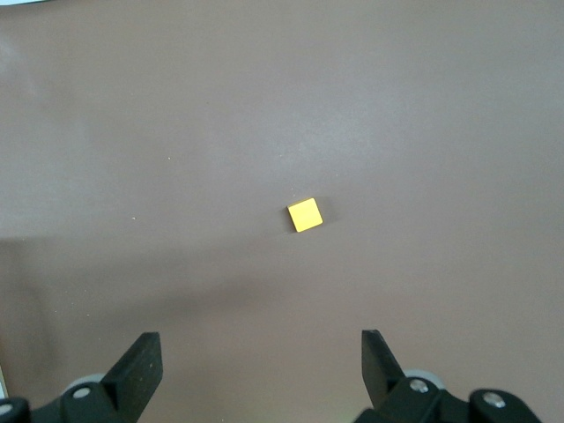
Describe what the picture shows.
A small yellow block sits on a plain, greyish-brown surface, with two black gripper fingers reaching in from the bottom edge.

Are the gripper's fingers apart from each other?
Yes, there is a wide gap between the two fingers.

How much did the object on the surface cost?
The photo can't tell me that.

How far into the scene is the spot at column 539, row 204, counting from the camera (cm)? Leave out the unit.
68.4

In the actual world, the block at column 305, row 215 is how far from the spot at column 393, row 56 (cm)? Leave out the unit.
35.0

